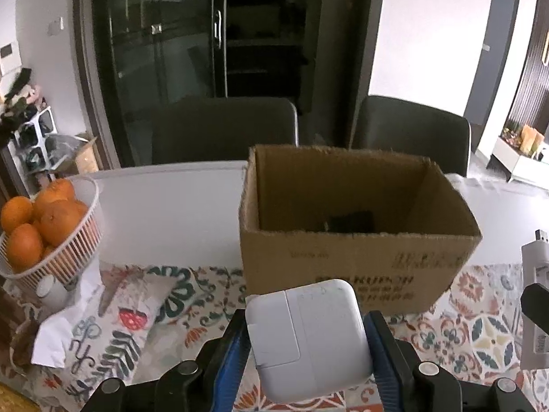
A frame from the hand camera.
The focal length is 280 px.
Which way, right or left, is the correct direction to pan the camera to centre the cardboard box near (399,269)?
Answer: Right
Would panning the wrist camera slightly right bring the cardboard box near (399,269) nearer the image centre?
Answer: Yes
